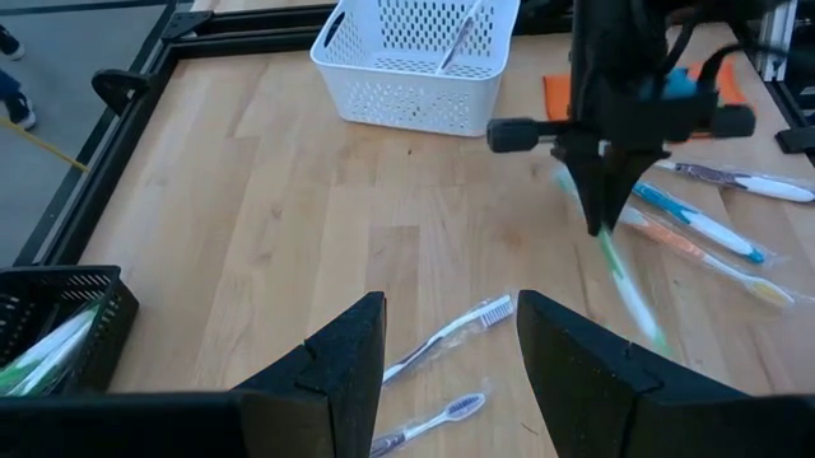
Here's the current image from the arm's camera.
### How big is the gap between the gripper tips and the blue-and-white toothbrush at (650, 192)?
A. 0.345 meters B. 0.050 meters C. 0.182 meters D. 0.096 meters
A

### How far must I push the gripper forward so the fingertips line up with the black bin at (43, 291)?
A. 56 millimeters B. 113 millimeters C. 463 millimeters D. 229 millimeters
D

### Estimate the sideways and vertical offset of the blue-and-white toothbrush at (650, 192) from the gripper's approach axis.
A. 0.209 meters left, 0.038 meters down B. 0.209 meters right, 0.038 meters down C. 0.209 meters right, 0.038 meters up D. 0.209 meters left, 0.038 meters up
B

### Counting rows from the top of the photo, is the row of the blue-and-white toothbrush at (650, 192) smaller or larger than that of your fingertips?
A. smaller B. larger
A

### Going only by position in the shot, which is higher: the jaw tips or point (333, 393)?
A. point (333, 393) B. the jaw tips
B

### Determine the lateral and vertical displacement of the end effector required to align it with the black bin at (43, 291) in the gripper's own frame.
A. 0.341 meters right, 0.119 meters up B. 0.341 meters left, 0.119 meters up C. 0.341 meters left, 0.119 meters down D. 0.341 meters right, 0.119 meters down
C

